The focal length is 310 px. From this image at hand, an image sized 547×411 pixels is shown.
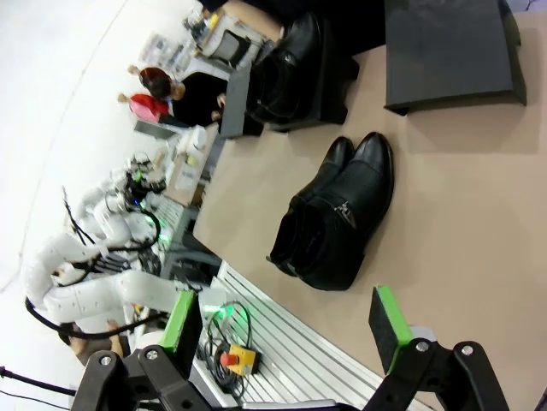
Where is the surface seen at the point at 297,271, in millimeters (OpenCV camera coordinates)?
(34, 87, 445)

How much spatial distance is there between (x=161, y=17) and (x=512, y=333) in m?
6.265

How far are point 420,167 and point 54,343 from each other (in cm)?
463.8

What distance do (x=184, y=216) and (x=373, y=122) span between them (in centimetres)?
172.1

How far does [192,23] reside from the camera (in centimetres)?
448.9

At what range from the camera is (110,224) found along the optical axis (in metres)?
1.042

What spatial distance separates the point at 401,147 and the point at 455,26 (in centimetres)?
21.8

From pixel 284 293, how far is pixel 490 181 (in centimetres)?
43.0

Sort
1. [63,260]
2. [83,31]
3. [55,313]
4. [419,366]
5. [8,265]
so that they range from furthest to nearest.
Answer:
[83,31] > [8,265] > [63,260] > [55,313] > [419,366]

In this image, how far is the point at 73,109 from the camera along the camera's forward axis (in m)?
4.102

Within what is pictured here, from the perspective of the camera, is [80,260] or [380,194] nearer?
[380,194]

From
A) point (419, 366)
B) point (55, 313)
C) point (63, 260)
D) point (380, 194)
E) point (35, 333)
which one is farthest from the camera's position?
point (35, 333)

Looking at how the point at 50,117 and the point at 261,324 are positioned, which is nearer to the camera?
the point at 261,324

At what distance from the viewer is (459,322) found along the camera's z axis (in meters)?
0.305

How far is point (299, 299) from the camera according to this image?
1.849 ft

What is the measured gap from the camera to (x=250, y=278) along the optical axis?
73.0 centimetres

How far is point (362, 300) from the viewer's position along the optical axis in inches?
17.35

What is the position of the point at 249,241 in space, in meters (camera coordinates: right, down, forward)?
(-0.065, 0.077, 0.798)

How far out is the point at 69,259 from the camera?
883 millimetres

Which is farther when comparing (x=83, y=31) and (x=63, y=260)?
(x=83, y=31)

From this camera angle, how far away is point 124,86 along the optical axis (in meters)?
4.600

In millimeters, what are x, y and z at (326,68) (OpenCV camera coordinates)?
(106, -293, 582)

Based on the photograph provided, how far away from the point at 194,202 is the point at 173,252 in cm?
37.0
